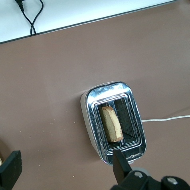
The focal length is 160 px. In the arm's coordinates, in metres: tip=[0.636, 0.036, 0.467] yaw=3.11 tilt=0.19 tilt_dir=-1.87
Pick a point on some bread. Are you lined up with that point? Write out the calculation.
Bread: at (112, 124)
Spot straight below the gripper: (68, 118)
Offset right in the image ≈ 0.121 m
Offset up in the image ≈ -0.002 m
Image right, in the arm's axes = (cos(yaw), sin(yaw)) = (cos(3.11), sin(3.11)) = (-1.000, 0.032)
Image up, in the arm's axes = (-sin(yaw), cos(yaw)) = (-0.032, -1.000)
Move = offset right × image right + offset up × image up = 0.121 × (-1.000, 0.032) + (-0.002) × (-0.032, -1.000) = (-0.121, 0.006) m
New position = tip + move = (0.636, 0.036) + (-0.121, 0.006) = (0.515, 0.042) m
Distance to move = √((-0.121)² + 0.006²) = 0.121 m
Lined up (within 0.02 m)? 0.121 ≥ 0.02, so no
